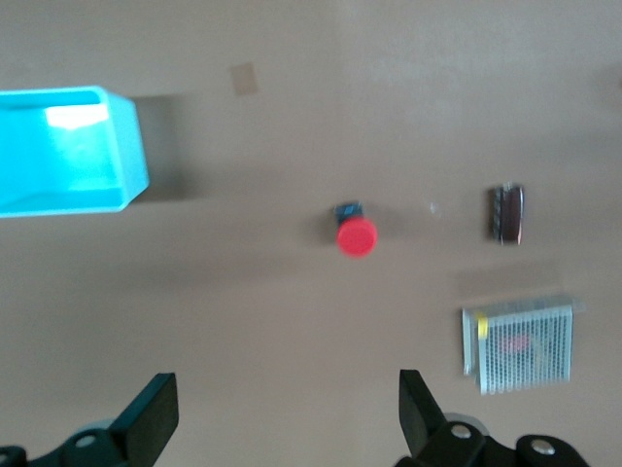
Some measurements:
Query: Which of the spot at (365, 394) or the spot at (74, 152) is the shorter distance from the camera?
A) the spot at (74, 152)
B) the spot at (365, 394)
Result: A
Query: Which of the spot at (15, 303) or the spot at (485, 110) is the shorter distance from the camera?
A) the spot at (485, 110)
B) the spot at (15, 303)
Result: A
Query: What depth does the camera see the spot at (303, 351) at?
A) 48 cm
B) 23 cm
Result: A
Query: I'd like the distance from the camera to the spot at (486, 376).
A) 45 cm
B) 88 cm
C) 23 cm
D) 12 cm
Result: A
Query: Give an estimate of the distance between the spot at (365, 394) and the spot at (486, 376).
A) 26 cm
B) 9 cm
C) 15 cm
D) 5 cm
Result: C
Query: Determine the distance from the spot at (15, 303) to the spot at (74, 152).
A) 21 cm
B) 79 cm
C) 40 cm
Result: A
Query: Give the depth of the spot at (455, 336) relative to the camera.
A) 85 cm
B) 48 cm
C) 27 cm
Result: B
